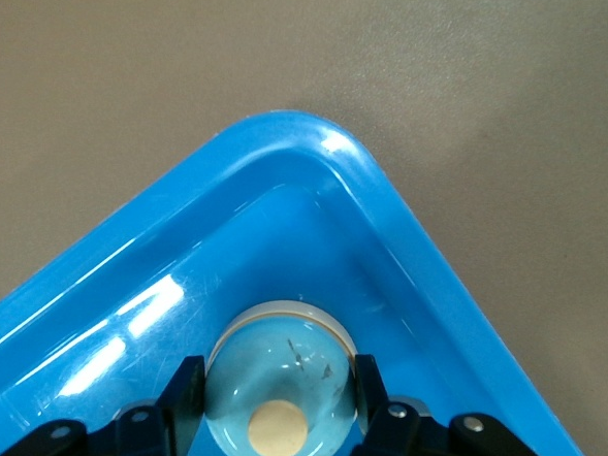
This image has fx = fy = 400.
* **estimated depth of the blue bell at pixel (x=279, y=376):** 0.128 m
* **estimated depth of the bright-blue tray at pixel (x=313, y=133):** 0.132 m
* **estimated depth of the surface at (x=171, y=138):** 0.165 m
* **estimated depth of the surface at (x=451, y=446):** 0.104 m
